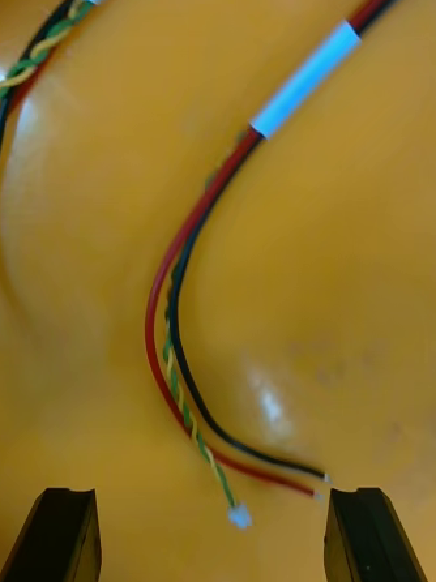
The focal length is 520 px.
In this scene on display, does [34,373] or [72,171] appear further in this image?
[34,373]

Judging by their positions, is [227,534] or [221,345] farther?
[227,534]

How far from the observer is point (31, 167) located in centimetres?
10.0

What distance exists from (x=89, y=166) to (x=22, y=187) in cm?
1.5

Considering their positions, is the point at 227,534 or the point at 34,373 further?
the point at 227,534

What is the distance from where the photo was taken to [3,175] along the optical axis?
0.330 ft

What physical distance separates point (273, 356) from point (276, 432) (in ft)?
0.075

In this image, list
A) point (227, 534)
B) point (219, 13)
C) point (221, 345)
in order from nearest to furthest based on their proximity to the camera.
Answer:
point (219, 13) < point (221, 345) < point (227, 534)

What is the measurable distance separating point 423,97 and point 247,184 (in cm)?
3.6

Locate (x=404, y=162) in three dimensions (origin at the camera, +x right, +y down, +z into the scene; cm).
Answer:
(3.6, -2.5, 9.8)

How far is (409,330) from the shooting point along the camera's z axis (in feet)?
0.383

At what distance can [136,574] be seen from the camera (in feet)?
0.523

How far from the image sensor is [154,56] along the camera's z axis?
90 mm

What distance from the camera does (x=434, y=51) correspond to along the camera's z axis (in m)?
0.088

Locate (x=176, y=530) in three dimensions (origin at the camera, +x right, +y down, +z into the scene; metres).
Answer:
(-0.012, 0.067, 0.150)

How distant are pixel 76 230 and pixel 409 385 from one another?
0.277 feet

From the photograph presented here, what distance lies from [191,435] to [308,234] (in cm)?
6.0

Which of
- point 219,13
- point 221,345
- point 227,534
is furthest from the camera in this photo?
point 227,534

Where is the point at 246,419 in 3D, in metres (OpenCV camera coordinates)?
(0.007, 0.031, 0.130)

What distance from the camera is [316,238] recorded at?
106 mm

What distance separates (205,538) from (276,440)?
4.2cm

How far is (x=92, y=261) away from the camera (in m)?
0.109

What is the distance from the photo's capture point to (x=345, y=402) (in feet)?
0.416
